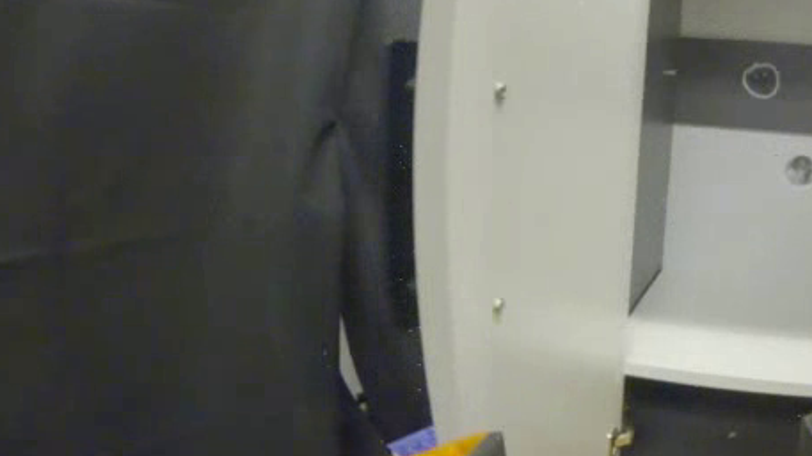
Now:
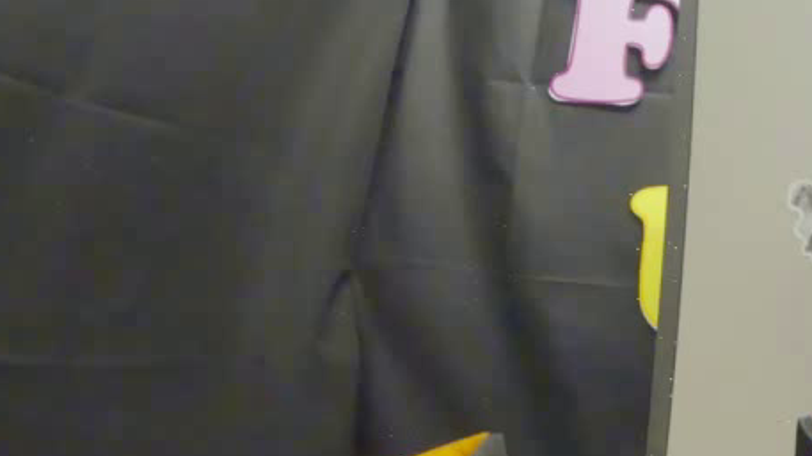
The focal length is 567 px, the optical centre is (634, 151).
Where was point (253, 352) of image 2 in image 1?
[241, 211]
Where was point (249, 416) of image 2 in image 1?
[239, 275]
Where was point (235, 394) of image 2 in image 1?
[225, 255]
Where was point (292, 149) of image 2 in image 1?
[273, 13]
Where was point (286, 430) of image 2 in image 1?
[276, 287]
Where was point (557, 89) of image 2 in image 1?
out of view
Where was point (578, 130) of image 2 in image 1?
out of view
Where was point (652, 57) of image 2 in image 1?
out of view
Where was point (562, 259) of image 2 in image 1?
hidden
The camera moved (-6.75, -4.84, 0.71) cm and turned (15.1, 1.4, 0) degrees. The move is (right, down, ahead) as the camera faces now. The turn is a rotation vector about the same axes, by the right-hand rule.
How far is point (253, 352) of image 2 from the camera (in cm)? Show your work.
Same point in image 1: (241, 211)
Lens distortion: too large to triangulate
Depth by eye ≈ 67.2 cm
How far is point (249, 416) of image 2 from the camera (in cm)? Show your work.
Same point in image 1: (239, 275)
Lens distortion: too large to triangulate
Depth by eye ≈ 62.6 cm
